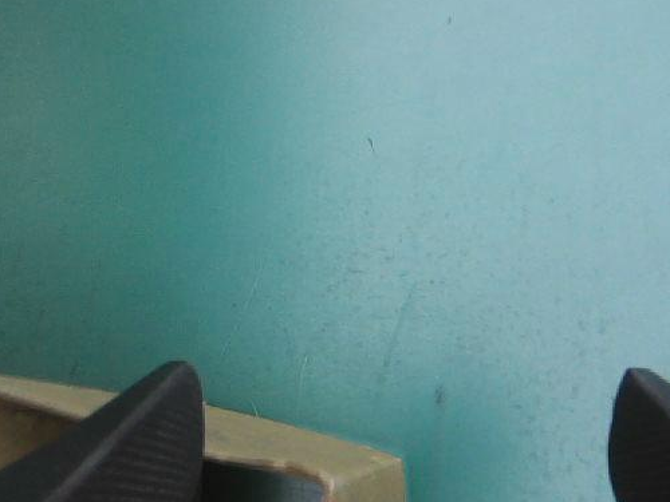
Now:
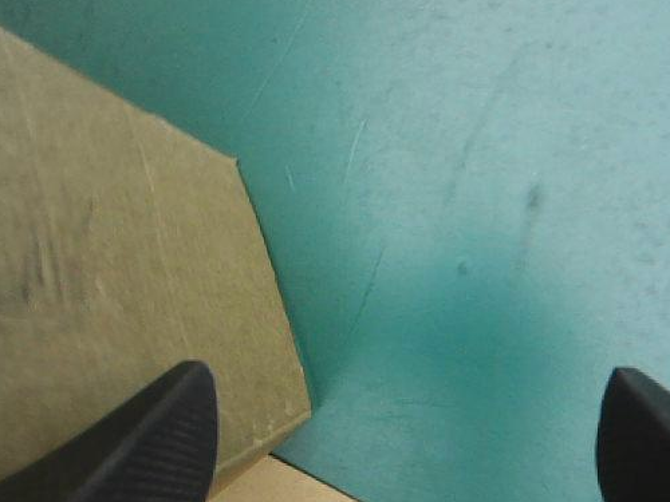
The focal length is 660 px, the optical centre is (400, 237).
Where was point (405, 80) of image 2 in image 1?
[332, 322]
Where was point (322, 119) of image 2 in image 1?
[275, 360]
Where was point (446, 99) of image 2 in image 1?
[364, 331]
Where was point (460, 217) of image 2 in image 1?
[387, 418]
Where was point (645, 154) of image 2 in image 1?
[510, 350]
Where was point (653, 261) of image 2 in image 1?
[531, 429]
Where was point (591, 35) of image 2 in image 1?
[457, 272]
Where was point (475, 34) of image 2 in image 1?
[377, 282]
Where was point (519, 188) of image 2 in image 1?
[426, 388]
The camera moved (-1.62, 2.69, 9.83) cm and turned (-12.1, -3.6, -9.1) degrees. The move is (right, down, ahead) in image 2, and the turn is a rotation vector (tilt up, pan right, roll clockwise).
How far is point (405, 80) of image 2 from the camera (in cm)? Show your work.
Same point in image 1: (332, 322)
Lens distortion: small
Without the rotation = (332, 322) rotated by (12.1, 3.6, 9.1) degrees = (372, 174)
Disparity in y = 174 − 80 = 94 px
Pixels from centre = 174 − 237 = -63 px
Depth = (focal length × move down − pixels from centre × move ahead) / disparity = (660 × 2.69 − (-63) × 9.83) / 94 = (1775.4 − (-619.29)) / 94 = 2394.69 / 94 = 25.5 cm
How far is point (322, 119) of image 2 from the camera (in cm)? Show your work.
Same point in image 1: (275, 360)
Lens distortion: small
Without the rotation = (275, 360) rotated by (12.1, 3.6, 9.1) degrees = (312, 202)
Disparity in y = 202 − 119 = 83 px
Pixels from centre = 202 − 237 = -35 px
Depth = (focal length × move down − pixels from centre × move ahead) / disparity = (660 × 2.69 − (-35) × 9.83) / 83 = (1775.4 − (-344.05)) / 83 = 2119.45 / 83 = 25.5 cm
